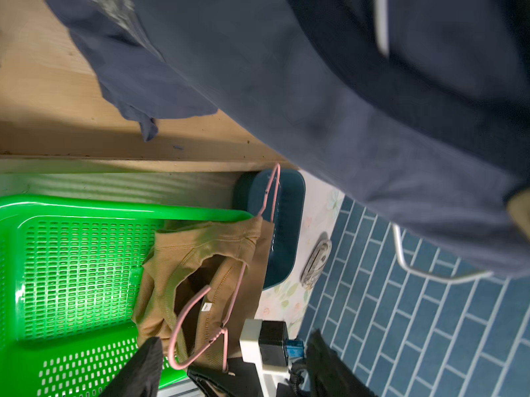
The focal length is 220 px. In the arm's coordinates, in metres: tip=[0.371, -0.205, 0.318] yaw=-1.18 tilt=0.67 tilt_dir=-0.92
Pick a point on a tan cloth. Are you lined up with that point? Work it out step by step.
Tan cloth: pixel (197, 257)
Going straight down, the gripper lands at: (121, 213)
Gap right in the image ≈ 0.083 m
Gap up in the image ≈ -0.070 m
Image right, in the arm's axes = (cos(yaw), sin(yaw)) = (cos(-1.18), sin(-1.18)) = (0.381, -0.925)
Image up, in the arm's axes = (-sin(yaw), cos(yaw)) = (0.925, 0.381)
Move = gap right × image right + gap up × image up = 0.083 × (0.381, -0.925) + (-0.070) × (0.925, 0.381) = (-0.033, -0.103) m
Target = tip + move = (0.371, -0.205) + (-0.033, -0.103) = (0.338, -0.308) m
Length of the move = √((-0.033)² + (-0.103)²) = 0.108 m
Lined up (within 0.02 m)? 0.108 ≥ 0.02, so no
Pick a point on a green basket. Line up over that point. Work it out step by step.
Green basket: pixel (36, 262)
Going straight down, the gripper lands at: (121, 213)
Gap right in the image ≈ -0.092 m
Gap up in the image ≈ -0.068 m
Image right, in the arm's axes = (cos(yaw), sin(yaw)) = (cos(-1.18), sin(-1.18)) = (0.381, -0.925)
Image up, in the arm's axes = (-sin(yaw), cos(yaw)) = (0.925, 0.381)
Move = gap right × image right + gap up × image up = -0.092 × (0.381, -0.925) + (-0.068) × (0.925, 0.381) = (-0.098, 0.059) m
Target = tip + move = (0.371, -0.205) + (-0.098, 0.059) = (0.273, -0.146) m
Length of the move = √((-0.098)² + 0.059²) = 0.114 m
Lined up before the move (within 0.02 m)? 0.114 ≥ 0.02, so no
